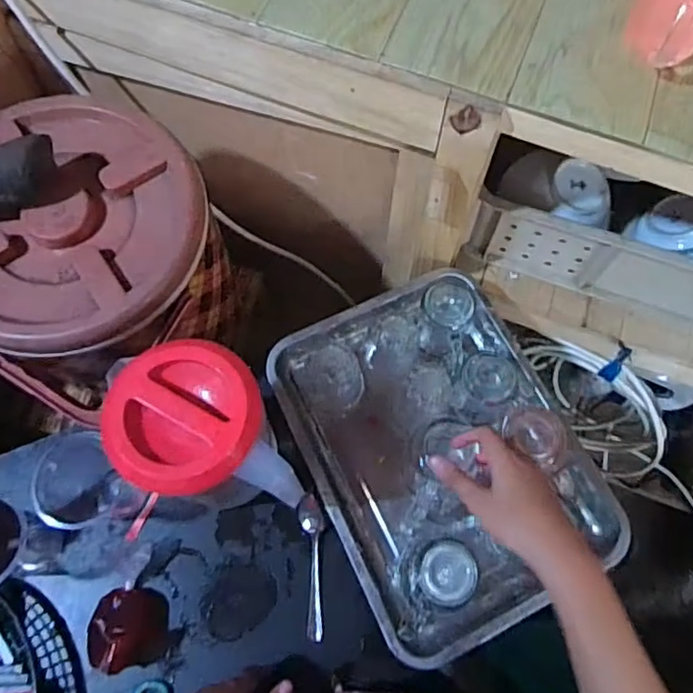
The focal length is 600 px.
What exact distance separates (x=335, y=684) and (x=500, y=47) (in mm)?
638

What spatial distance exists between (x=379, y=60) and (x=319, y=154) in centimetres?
19.1

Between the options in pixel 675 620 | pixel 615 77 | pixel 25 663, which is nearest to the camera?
pixel 615 77

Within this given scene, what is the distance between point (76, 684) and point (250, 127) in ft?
2.09

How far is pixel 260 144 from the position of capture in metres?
0.75

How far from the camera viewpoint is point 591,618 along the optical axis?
410 millimetres

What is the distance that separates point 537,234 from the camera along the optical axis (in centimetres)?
74.4

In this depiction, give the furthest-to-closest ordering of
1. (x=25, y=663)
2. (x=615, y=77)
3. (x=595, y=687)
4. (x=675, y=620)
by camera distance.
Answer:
(x=675, y=620)
(x=25, y=663)
(x=615, y=77)
(x=595, y=687)

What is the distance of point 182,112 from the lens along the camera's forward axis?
2.498ft

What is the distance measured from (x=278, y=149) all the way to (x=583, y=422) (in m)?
0.76

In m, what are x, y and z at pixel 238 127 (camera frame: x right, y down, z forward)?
(-0.136, -0.277, 0.746)

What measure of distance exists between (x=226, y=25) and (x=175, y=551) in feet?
1.79

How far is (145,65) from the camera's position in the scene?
2.191 feet

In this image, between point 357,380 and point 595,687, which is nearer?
point 595,687

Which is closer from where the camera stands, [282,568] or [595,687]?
[595,687]

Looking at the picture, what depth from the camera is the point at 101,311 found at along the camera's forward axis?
1.805ft

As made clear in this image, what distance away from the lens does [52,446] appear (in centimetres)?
72.3

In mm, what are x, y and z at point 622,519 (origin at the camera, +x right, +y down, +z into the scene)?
(294, 183, 638)

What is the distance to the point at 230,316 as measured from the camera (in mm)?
768

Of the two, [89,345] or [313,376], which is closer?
[89,345]

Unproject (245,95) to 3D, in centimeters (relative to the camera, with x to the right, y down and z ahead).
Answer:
(-11.2, -27.9, 65.2)

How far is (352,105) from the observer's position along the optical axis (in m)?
0.60

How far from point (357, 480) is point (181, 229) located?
1.120ft
